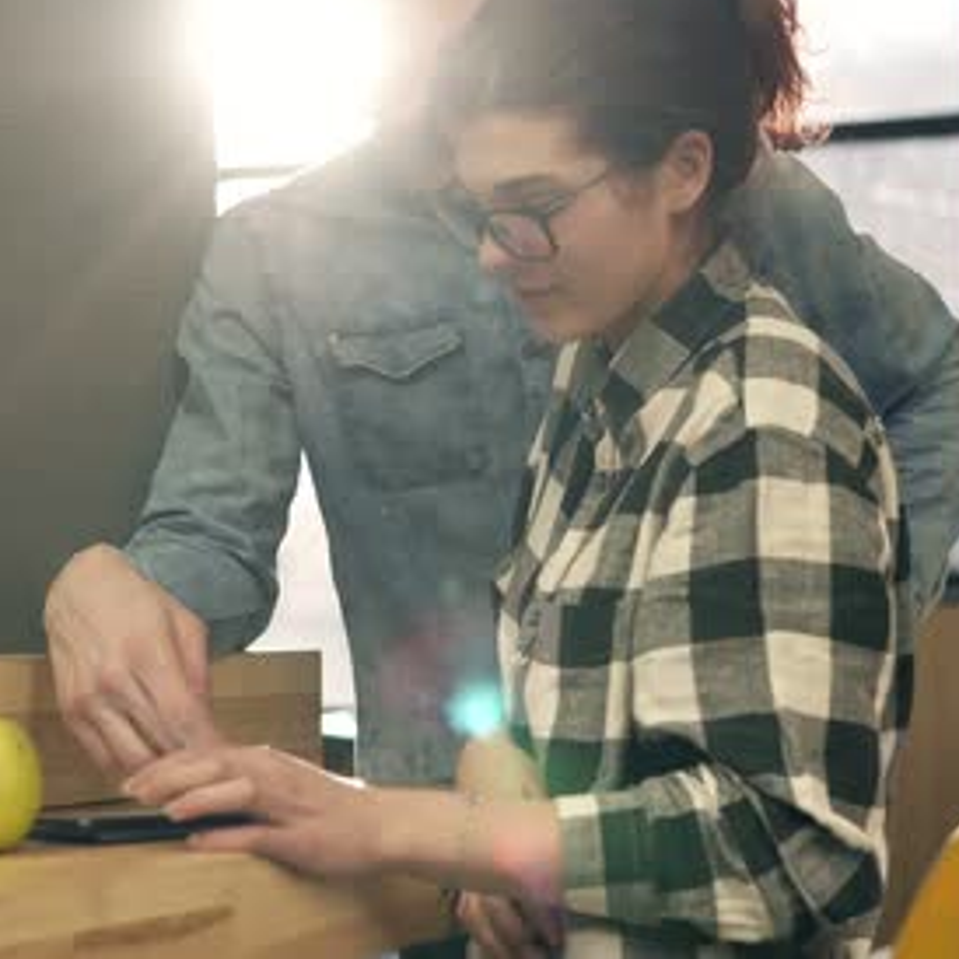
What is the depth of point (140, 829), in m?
1.70
